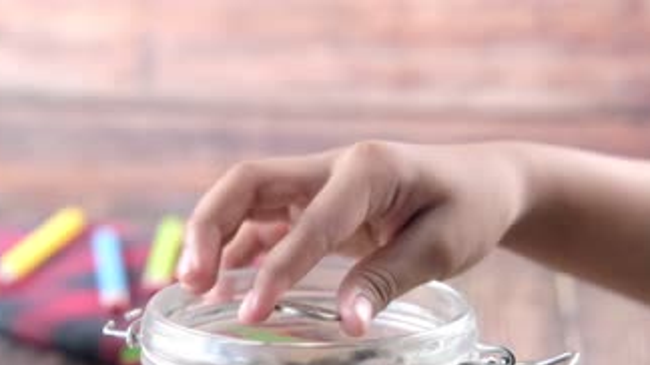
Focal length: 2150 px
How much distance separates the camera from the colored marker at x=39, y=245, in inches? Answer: About 45.2 inches.
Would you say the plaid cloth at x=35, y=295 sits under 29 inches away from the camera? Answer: no
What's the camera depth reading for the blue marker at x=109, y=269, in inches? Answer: Roughly 43.6 inches from the viewpoint.
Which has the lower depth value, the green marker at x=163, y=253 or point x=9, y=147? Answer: The green marker at x=163, y=253, by the look of it.
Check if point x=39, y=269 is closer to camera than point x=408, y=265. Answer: no
